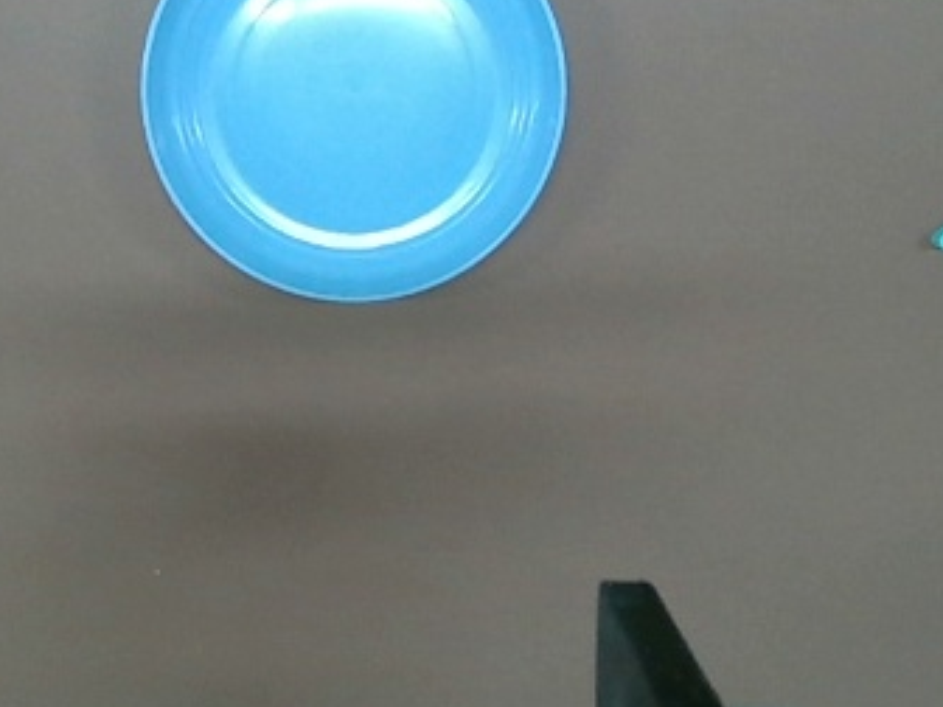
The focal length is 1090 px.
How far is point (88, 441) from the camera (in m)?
0.551
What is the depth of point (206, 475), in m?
0.554
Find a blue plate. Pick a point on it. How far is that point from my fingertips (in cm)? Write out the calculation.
Where the fingertips would meet: pixel (280, 605), depth ≈ 16.4 cm
Blue plate: pixel (355, 54), depth ≈ 52.0 cm
Forward = object depth - fingertip depth = 52.0 - 16.4 = 35.6 cm
Right of the fingertips ≈ 1.4 cm
Down from the fingertips ≈ -12.9 cm
Distance = sqrt(forward^2 + right^2 + down^2) = sqrt(35.6^2 + 1.4^2 + (-12.9)^2) = 37.9 cm
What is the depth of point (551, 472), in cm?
55.5
